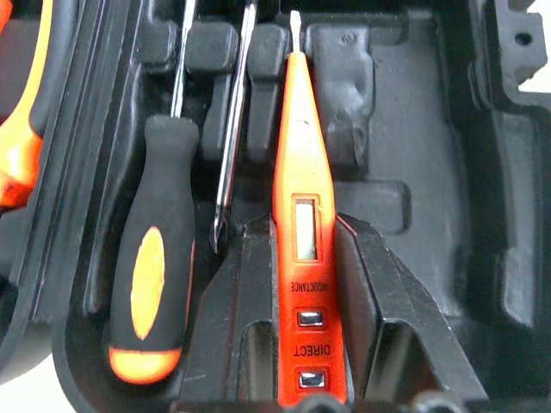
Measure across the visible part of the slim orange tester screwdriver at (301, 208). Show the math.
Physical span ≈ 1.6 cm
Edges: (273, 209), (334, 207)
Span in pixels = sqrt((334 - 273)^2 + (209 - 207)^2) = 61 px
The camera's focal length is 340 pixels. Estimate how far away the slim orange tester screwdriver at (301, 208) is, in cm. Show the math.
Depth = focal length * physical span / span in pixels = 340 * 1.6 / 61 = 8.9 cm
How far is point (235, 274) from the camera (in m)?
0.071
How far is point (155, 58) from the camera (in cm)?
11.2
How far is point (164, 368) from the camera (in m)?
0.092
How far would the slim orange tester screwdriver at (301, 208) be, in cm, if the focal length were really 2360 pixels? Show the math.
Depth = focal length * physical span / span in pixels = 2360 * 1.6 / 61 = 61.9 cm
